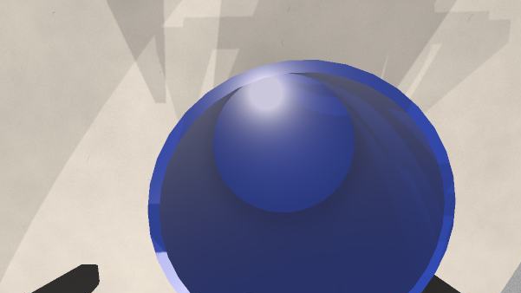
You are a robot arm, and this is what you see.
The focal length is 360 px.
> find the forward offset of the mug at <302, 194> from the fingertips along the approach axis
78 millimeters
> Compute the up-down displacement of the mug at <302, 194> from the gripper's pointing axis in the gripper frame.
up 4 millimeters
> For point <63, 39>, what's the left/right correction for the gripper?
left 99 millimeters
> What is the distance that the fingertips are from point <211, 226>?
28 millimeters
> Please tell me if, in the camera image, the end effector must shift up or down to be aimed at point <63, 39>.
up
> From the wrist camera view, how far is point <501, 24> from the fingertips?
178 millimeters
